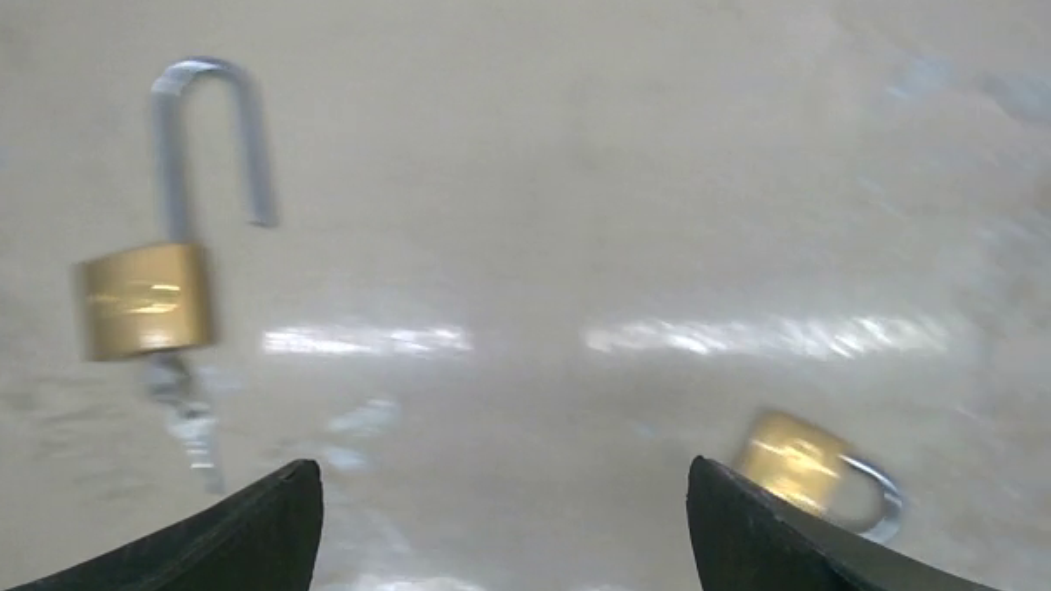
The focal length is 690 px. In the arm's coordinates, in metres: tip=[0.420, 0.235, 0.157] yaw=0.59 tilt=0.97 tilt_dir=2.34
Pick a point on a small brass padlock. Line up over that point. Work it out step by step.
Small brass padlock: pixel (794, 459)
Spot straight below the gripper: (587, 459)
Offset right in the picture ≈ 0.078 m
Offset up in the picture ≈ 0.000 m
Picture right, in the arm's axes = (cos(yaw), sin(yaw)) = (cos(0.59), sin(0.59)) = (0.831, 0.556)
Picture up, in the arm's axes = (-sin(yaw), cos(yaw)) = (-0.556, 0.831)
Move = offset right × picture right + offset up × picture up = 0.078 × (0.831, 0.556) + 0.000 × (-0.556, 0.831) = (0.065, 0.043) m
New position = tip + move = (0.420, 0.235) + (0.065, 0.043) = (0.485, 0.278) m
Length of the move = √(0.065² + 0.043²) = 0.078 m
Lined up to begin with (within 0.02 m)? 0.078 ≥ 0.02, so no
